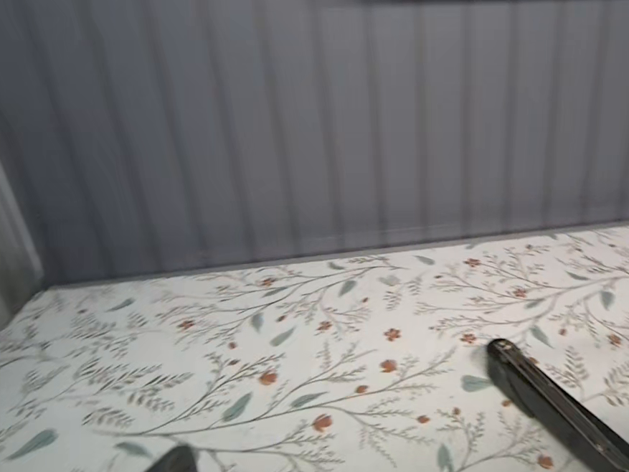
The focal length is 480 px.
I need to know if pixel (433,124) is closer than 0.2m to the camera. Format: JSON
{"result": false}

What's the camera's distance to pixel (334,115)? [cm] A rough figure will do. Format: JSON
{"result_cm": 58}

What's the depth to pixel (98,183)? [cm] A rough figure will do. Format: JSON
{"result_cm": 64}

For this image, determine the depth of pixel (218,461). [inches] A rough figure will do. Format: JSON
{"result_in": 16}

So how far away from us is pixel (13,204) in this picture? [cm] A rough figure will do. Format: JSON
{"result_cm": 66}

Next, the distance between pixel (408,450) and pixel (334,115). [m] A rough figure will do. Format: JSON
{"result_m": 0.36}

